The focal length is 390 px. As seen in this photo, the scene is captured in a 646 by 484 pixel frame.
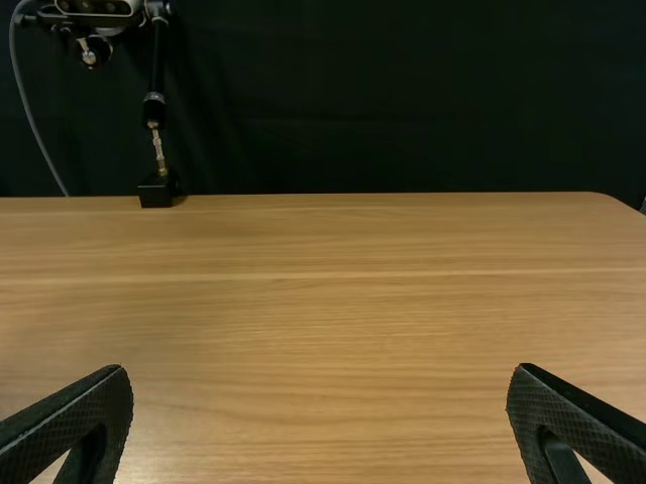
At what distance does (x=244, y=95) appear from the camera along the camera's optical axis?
2.266 feet

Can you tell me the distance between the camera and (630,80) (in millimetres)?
659

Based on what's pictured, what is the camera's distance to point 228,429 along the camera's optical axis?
0.860 feet

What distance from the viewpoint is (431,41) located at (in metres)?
0.641

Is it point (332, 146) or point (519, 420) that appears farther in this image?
point (332, 146)

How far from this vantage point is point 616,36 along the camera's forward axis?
2.067 ft

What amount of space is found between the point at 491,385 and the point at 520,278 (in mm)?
166

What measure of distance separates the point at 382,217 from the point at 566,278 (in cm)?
23.4

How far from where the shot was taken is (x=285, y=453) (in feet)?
0.811

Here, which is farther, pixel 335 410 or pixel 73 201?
pixel 73 201

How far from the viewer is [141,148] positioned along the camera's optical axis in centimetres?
69.9

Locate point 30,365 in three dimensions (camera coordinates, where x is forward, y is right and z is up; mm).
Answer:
(314, -231, -99)

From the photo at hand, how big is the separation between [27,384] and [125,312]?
95 mm

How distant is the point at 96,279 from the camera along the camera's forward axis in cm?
41.9

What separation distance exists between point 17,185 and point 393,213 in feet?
2.280

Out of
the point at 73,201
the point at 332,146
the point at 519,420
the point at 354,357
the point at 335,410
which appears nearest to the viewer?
the point at 519,420

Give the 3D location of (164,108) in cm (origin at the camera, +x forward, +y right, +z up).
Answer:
(58.5, -22.8, 20.4)
